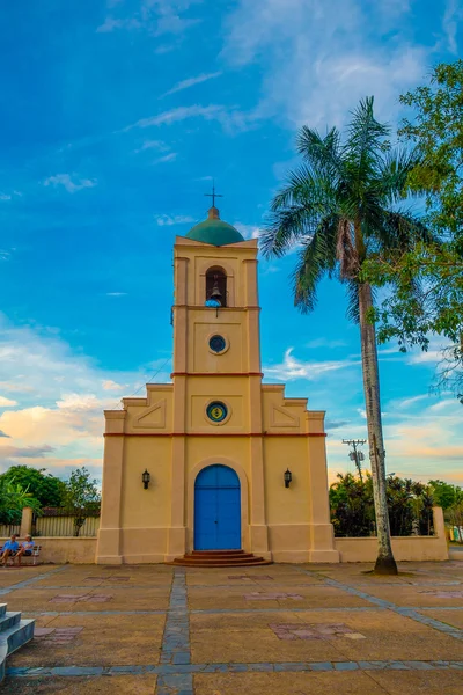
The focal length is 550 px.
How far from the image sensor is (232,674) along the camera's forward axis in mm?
5855

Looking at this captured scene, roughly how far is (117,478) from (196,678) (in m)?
13.6

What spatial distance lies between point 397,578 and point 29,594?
897cm

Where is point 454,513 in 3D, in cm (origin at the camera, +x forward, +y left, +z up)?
(4234, -1709, -1274)

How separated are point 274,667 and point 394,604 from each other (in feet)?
16.4

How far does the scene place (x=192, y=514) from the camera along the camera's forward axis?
1884 centimetres

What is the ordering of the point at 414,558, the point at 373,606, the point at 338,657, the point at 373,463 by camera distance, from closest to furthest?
the point at 338,657 < the point at 373,606 < the point at 373,463 < the point at 414,558

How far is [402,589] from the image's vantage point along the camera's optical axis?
1230 cm

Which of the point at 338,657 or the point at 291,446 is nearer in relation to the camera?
the point at 338,657

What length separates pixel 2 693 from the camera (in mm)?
5234

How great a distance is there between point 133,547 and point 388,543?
8323 millimetres

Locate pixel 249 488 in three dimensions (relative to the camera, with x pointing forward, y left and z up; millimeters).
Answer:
(19297, -627, -4915)

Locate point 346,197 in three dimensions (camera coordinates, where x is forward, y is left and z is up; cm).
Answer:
(1677, -350, 455)

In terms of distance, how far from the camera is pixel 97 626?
8.32 m

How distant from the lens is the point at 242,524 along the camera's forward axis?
18938mm

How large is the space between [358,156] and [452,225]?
31.8ft

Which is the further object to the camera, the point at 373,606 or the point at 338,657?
the point at 373,606

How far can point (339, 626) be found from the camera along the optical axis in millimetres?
8234

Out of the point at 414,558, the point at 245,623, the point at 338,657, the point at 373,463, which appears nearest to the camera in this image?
the point at 338,657

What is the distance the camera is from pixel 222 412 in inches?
796

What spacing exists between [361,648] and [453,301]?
4776mm

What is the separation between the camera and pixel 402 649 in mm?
6863

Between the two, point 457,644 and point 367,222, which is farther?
point 367,222
